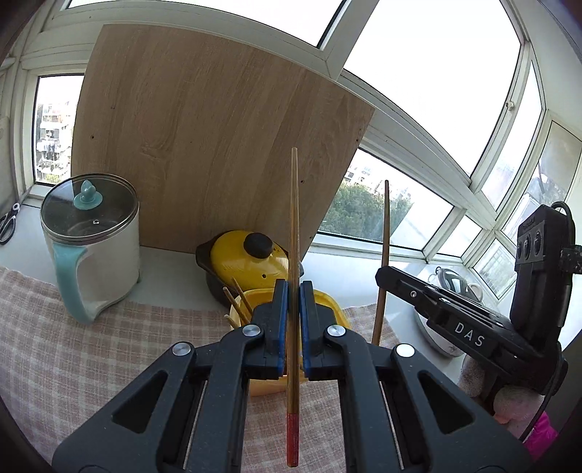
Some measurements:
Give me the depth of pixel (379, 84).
454 mm
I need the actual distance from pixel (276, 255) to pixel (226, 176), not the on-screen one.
169 mm
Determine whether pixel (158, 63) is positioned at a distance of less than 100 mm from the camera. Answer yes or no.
No
